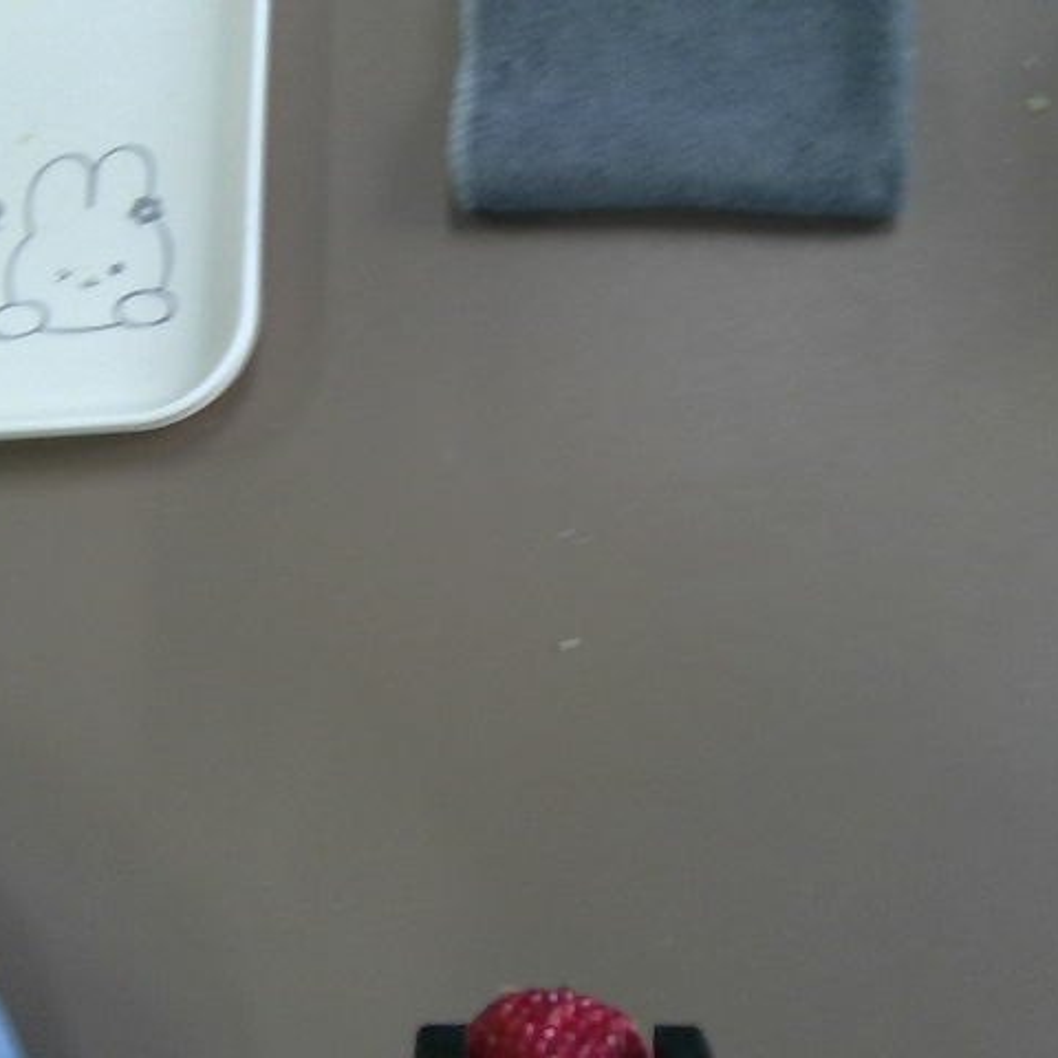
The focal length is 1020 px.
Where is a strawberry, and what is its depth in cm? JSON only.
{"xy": [541, 1023], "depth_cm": 14.5}
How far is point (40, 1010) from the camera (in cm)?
25.6
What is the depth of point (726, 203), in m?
0.27
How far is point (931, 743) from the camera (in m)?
0.24
